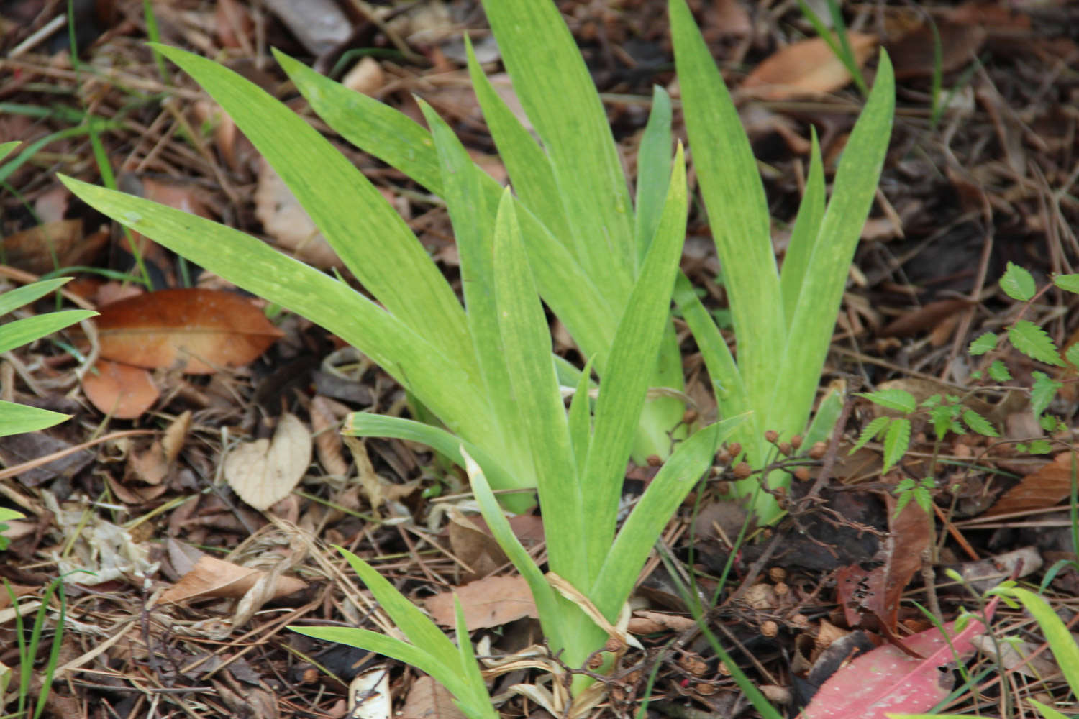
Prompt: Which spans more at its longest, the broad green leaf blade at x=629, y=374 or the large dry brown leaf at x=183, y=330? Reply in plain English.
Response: In actual size, the bigger of the large dry brown leaf at x=183, y=330 and the broad green leaf blade at x=629, y=374 is the broad green leaf blade.

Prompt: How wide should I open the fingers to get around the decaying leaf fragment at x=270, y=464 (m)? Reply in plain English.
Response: The estimated width of the decaying leaf fragment at x=270, y=464 is 0.029 metres.

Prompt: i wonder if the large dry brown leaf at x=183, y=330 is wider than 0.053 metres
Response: no

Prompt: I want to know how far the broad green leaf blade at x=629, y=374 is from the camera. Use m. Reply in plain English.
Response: From the viewpoint of this photo, the broad green leaf blade at x=629, y=374 is 0.452 metres away.

